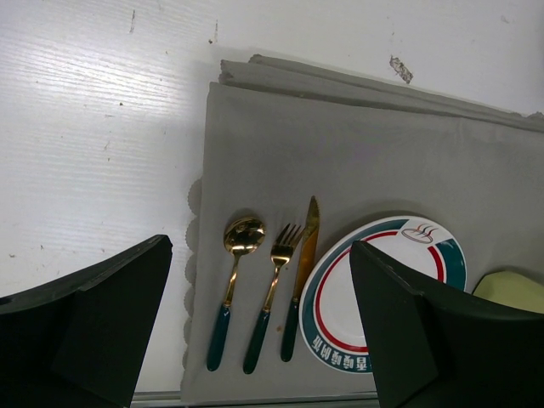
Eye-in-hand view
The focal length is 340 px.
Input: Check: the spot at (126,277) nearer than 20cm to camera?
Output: Yes.
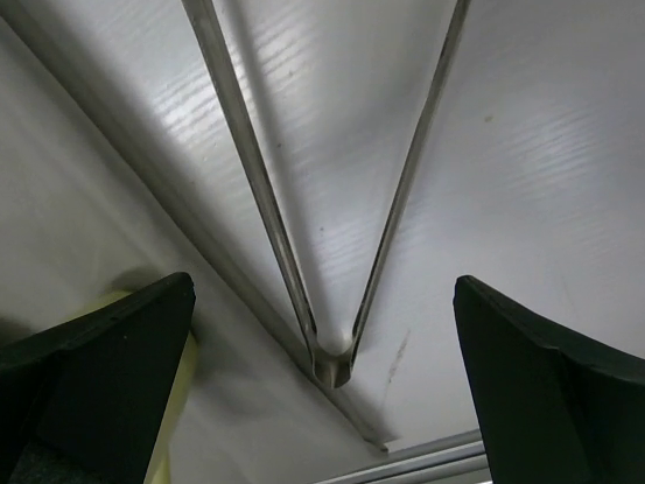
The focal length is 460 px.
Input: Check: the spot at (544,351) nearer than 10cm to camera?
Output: Yes.
